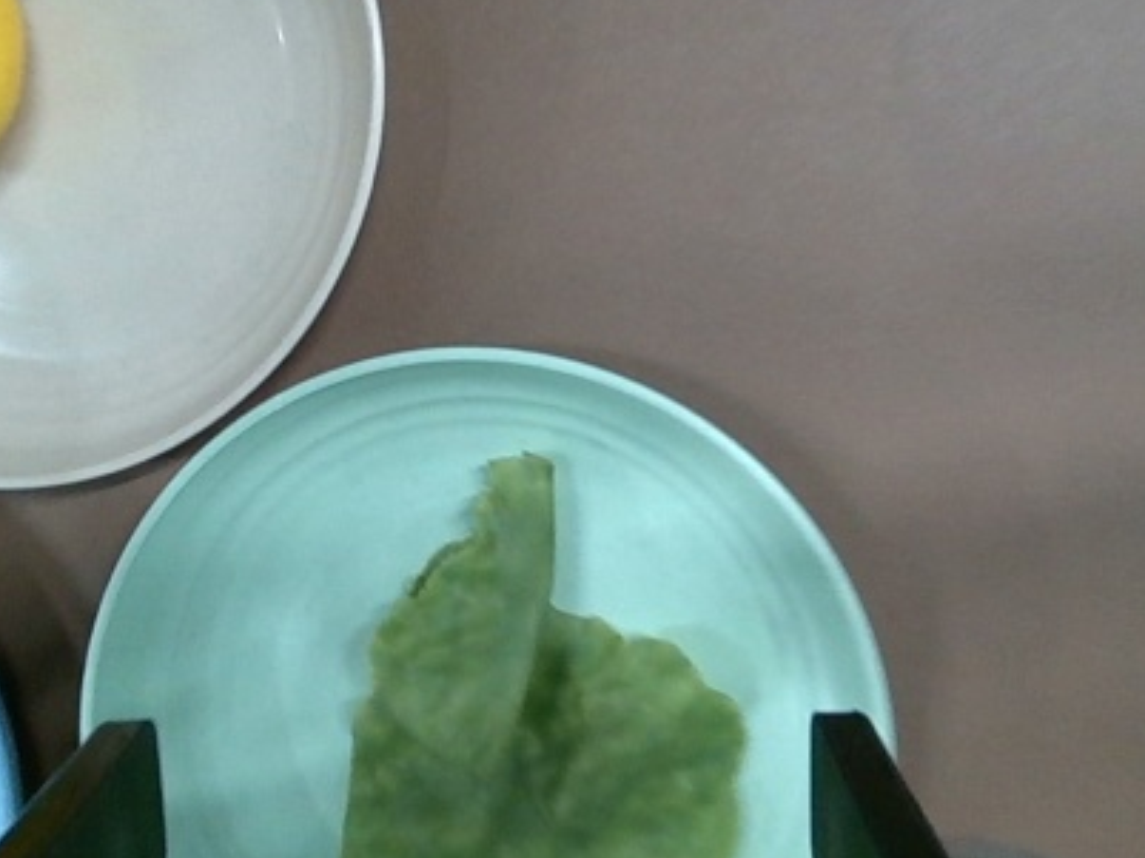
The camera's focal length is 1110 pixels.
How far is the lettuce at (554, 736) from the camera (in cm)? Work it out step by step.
Physical size ≈ 9.8 cm
Edges: (354, 724), (744, 749)
Apparent size = √((744 - 354)² + (749 - 724)²) = 391 px
Depth = focal length × physical size / apparent size = 1110 × 9.8 / 391 = 27.8 cm
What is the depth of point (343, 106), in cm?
27.3
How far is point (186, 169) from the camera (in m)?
0.28
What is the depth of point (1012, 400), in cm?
27.3
